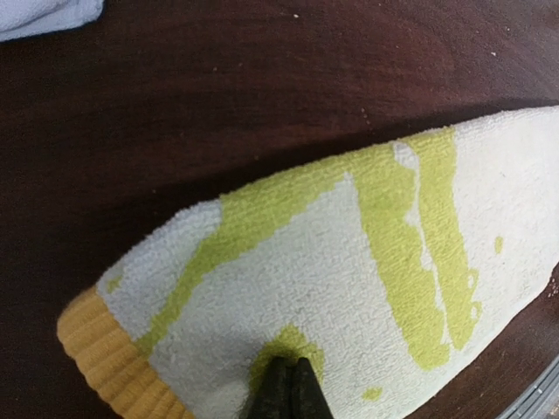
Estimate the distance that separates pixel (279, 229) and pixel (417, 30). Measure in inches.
roughly 4 inches
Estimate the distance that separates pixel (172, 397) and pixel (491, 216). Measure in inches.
roughly 6 inches
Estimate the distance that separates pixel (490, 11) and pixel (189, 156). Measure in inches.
roughly 8 inches
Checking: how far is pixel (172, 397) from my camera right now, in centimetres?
roughly 8 centimetres
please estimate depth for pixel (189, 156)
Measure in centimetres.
roughly 8 centimetres
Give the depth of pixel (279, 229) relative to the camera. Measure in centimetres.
roughly 8 centimetres
